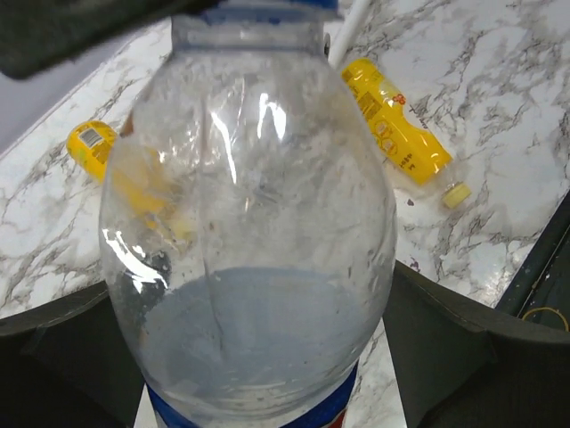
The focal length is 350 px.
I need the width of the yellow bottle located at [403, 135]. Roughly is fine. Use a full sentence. Measured across, the yellow bottle located at [403, 135] comes to 6 centimeters.
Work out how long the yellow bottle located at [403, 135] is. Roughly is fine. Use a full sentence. At full length, the yellow bottle located at [403, 135] measures close to 22 centimeters.
